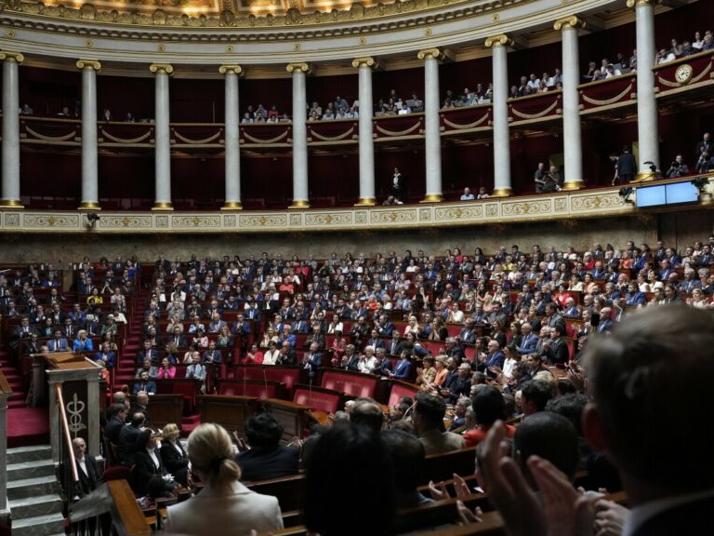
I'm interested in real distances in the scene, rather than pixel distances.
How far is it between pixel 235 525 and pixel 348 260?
19.8 meters

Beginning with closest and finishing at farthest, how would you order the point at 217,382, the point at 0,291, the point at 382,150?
the point at 217,382 → the point at 0,291 → the point at 382,150

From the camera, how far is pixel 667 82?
61.2 ft

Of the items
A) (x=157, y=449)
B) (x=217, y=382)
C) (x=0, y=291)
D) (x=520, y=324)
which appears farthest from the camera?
(x=0, y=291)

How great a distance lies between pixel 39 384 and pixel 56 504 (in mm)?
3496

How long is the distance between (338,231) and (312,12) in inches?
318

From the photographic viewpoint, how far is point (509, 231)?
2223 centimetres

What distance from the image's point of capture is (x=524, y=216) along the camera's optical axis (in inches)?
833

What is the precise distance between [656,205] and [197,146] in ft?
54.6

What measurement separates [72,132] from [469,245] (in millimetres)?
14782

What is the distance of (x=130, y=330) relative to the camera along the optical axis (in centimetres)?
1891

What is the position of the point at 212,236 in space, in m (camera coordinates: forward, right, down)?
(25.55, -5.24, -1.13)

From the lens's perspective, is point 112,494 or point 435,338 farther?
point 435,338

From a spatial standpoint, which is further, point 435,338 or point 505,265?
point 505,265

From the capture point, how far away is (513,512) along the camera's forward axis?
3.99 feet

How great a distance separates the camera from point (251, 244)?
25753 millimetres

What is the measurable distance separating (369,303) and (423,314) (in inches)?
69.7

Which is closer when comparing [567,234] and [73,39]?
[567,234]

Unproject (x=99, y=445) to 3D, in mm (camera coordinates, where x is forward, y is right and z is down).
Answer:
(10237, -3716, 2558)

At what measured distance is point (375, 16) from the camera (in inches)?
968

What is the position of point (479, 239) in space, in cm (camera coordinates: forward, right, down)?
(2289, 407, -94)

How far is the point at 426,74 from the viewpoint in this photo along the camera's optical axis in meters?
24.4

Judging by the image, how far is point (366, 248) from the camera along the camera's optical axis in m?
24.9
